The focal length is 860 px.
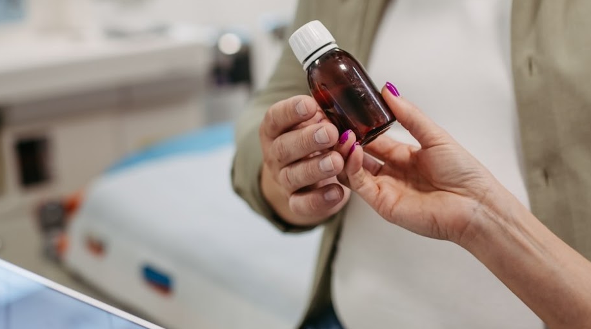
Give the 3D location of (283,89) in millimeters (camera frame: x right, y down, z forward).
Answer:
(-16, -101, 1153)

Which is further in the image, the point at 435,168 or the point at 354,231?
the point at 354,231

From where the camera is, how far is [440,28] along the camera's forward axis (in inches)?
40.1

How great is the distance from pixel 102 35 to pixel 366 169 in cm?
215

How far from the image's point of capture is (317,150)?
0.85 metres

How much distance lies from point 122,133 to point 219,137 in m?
0.45

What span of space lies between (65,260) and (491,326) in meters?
1.70

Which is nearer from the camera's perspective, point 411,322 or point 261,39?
point 411,322

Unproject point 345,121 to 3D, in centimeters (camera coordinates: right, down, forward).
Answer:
(5, -4, 84)

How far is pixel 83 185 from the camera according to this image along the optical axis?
2.88 metres

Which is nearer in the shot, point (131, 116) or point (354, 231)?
point (354, 231)

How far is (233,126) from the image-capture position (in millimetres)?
2737

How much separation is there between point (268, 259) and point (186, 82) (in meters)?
1.27

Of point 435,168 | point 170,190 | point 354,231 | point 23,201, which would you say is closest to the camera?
point 435,168

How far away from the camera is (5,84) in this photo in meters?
2.47

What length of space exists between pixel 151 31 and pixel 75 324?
2.34 metres

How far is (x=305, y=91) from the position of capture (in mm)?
1134

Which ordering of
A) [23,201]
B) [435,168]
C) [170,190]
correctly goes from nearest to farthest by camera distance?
[435,168] → [170,190] → [23,201]

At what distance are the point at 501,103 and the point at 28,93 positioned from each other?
188 cm

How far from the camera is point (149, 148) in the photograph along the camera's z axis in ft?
8.59

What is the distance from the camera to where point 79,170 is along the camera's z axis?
2.85 meters

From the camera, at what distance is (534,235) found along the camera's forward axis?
801 mm

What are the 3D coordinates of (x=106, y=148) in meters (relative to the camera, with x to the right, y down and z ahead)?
(-0.63, -0.05, 2.88)
